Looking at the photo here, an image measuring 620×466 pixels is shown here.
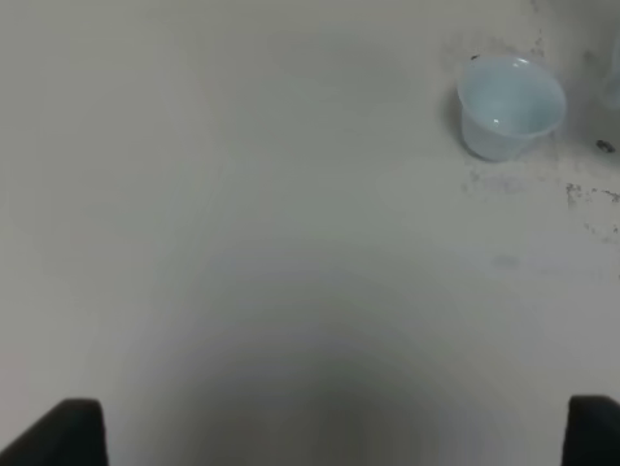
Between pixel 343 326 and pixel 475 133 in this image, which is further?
pixel 475 133

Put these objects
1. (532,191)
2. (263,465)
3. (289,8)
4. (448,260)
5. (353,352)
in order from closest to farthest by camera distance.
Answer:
(263,465), (353,352), (448,260), (532,191), (289,8)

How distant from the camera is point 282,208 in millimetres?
419

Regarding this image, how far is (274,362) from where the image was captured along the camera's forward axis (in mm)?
367

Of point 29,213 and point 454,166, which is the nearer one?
point 29,213

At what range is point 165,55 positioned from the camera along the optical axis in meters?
0.48

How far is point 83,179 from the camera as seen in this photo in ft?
1.37

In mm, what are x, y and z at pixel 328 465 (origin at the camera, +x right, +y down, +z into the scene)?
(8, 100, 343)

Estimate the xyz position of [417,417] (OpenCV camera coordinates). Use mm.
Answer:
(48, 83, 359)

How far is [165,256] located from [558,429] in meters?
0.20

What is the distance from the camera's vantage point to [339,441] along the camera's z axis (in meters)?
0.35

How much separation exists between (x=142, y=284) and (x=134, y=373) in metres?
0.05

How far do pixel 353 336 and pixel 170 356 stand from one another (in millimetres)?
86

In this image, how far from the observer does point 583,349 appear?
1.275 ft

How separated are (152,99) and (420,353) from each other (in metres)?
0.21

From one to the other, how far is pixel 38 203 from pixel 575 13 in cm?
37.5

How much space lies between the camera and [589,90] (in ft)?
1.64

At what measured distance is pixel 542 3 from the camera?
1.790 feet

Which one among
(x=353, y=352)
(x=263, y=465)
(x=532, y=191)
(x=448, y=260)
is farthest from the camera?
(x=532, y=191)

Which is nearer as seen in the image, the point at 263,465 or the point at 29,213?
the point at 263,465

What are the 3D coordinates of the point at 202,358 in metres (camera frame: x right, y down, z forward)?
(-0.049, 0.058, 0.365)

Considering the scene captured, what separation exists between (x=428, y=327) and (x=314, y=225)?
0.08 metres

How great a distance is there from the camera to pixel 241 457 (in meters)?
0.34
